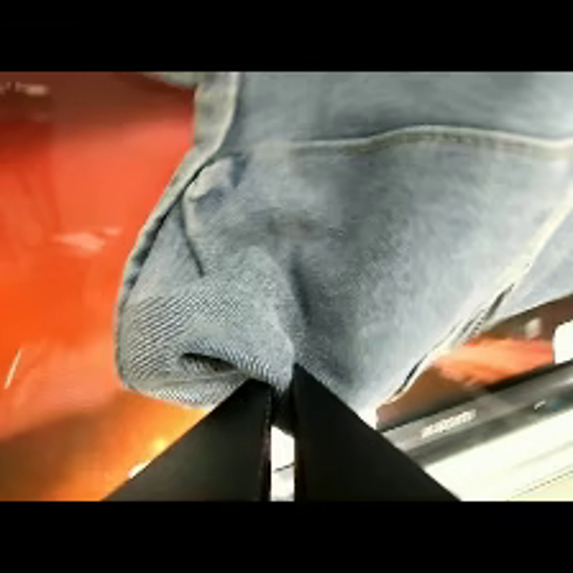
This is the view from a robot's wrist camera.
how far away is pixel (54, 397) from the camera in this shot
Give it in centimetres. Roughly 20.3 centimetres from the viewpoint.
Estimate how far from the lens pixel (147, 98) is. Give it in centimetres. 19.1 centimetres.
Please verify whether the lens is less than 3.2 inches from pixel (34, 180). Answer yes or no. No
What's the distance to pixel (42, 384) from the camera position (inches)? Its depth is about 7.9 inches.
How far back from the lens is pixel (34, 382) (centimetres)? The camera is 19.9 centimetres from pixel (34, 382).
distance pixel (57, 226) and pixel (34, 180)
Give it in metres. About 0.015 metres, straight-line.
